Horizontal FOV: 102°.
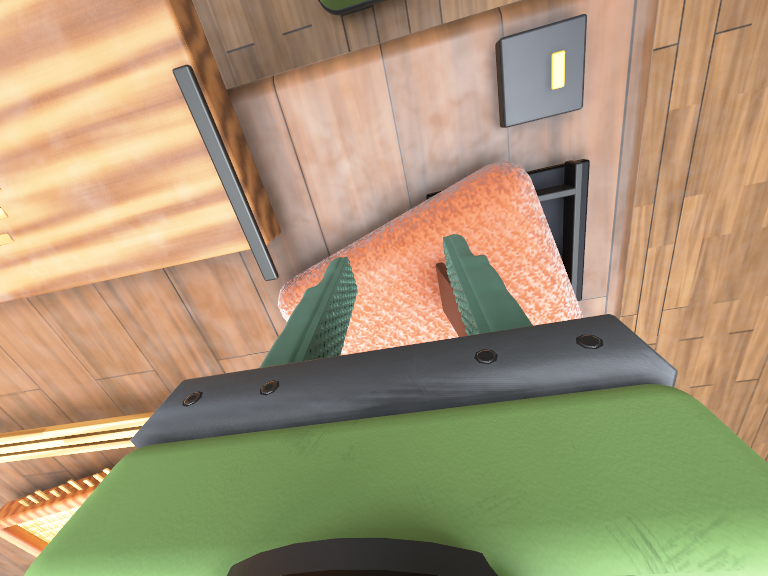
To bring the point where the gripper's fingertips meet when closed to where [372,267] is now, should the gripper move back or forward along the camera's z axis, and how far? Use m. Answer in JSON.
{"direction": "forward", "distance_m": 0.167}

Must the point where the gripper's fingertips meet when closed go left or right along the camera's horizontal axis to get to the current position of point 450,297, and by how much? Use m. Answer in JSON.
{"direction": "right", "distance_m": 0.056}

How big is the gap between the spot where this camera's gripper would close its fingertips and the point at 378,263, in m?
0.166

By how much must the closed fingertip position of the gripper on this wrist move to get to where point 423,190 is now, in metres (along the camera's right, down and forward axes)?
(0.039, -0.105, 0.192)

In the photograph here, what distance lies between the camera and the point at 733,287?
118.5cm

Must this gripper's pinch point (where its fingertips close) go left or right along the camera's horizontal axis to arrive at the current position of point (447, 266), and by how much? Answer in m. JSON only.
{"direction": "right", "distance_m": 0.026}

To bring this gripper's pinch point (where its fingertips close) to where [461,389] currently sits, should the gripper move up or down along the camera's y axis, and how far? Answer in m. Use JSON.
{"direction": "down", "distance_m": 0.033}

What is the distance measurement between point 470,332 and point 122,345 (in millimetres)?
613

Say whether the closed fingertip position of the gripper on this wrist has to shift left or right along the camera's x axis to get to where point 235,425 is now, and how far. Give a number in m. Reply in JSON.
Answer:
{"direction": "left", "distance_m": 0.040}

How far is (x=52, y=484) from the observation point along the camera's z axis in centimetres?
70.9

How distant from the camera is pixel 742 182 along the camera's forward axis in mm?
1019

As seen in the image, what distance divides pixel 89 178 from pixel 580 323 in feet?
1.544

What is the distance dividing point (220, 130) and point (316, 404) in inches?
13.47

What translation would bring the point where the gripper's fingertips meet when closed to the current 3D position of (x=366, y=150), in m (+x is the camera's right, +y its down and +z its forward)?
(-0.029, -0.146, 0.175)

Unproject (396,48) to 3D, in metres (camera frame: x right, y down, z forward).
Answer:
(0.013, -0.244, 0.317)

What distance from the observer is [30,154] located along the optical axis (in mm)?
330

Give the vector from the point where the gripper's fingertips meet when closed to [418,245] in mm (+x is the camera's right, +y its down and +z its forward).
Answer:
(29, -32, 152)

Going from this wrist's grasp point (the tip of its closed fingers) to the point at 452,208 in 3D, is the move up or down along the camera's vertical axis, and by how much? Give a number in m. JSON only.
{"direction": "up", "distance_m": 0.069}

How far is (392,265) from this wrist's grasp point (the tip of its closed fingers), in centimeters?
16.3

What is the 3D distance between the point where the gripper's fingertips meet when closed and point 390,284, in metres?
0.174
